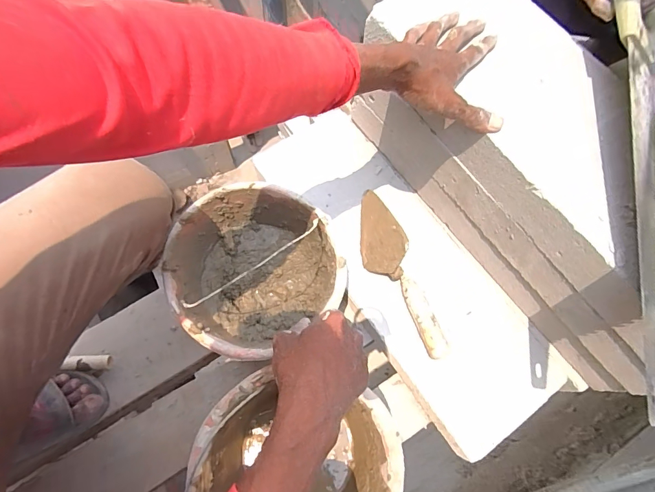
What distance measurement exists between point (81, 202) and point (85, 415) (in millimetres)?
387

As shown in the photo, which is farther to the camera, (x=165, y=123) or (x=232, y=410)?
(x=232, y=410)

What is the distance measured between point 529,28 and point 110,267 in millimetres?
611

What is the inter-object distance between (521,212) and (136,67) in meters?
0.45

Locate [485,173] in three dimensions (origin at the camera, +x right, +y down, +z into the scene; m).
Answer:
(0.205, -0.095, 0.502)

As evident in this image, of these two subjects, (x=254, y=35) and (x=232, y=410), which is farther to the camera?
(x=232, y=410)

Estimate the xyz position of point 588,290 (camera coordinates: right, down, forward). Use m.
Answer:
(0.309, 0.053, 0.458)

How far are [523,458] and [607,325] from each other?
0.56m

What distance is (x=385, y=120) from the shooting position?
63.1cm

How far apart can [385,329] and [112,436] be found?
467 millimetres

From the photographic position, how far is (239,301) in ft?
2.12

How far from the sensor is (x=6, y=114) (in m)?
0.17

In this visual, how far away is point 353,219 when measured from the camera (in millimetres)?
670

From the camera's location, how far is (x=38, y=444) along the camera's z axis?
0.57 metres

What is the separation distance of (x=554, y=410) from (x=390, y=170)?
774mm

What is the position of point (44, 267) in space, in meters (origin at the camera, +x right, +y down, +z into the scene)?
(-0.282, 0.022, 0.385)

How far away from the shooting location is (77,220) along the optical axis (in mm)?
393

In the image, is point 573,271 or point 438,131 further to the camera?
point 438,131

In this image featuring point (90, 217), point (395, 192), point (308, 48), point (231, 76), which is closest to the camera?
point (231, 76)

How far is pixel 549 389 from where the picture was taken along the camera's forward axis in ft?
1.90

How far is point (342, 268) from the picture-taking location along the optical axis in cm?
53.3

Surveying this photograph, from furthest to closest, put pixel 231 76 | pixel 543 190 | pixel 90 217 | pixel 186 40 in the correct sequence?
pixel 543 190
pixel 90 217
pixel 231 76
pixel 186 40

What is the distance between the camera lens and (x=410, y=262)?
669mm
